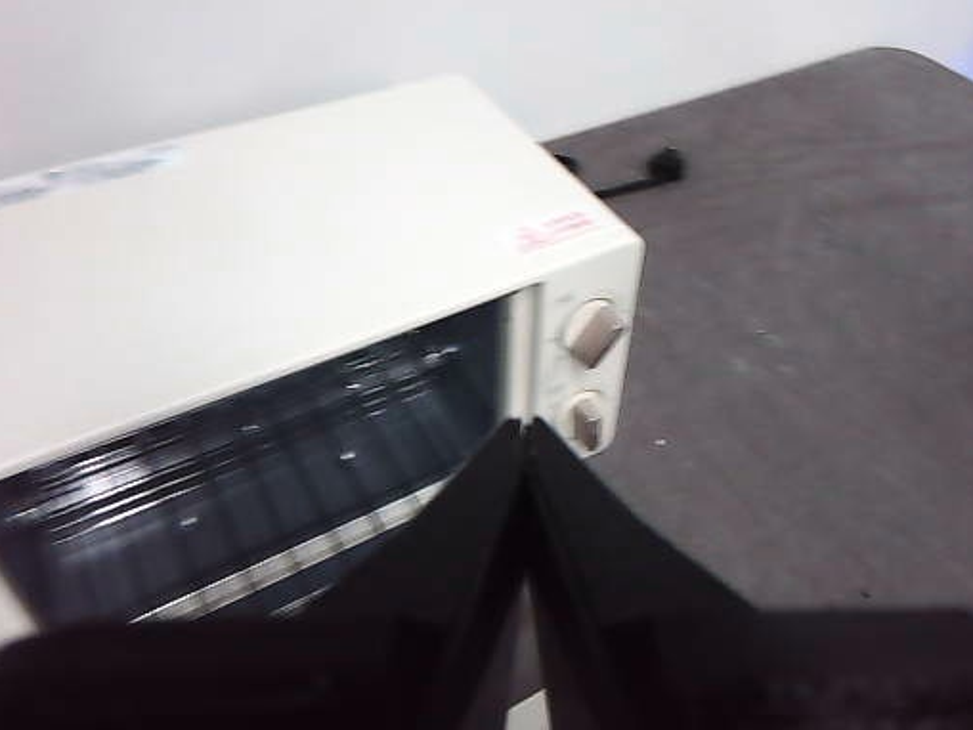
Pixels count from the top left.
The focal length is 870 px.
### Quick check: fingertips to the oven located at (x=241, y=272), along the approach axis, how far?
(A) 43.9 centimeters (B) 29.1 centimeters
(B) 29.1 centimeters

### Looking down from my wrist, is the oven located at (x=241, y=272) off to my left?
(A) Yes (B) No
(A) Yes

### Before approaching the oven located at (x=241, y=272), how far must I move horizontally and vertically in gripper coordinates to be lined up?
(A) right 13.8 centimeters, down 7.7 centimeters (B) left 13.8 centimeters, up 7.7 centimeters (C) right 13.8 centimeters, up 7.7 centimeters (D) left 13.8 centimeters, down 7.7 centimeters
(D) left 13.8 centimeters, down 7.7 centimeters

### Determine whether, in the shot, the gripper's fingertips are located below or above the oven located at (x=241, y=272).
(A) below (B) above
(A) below

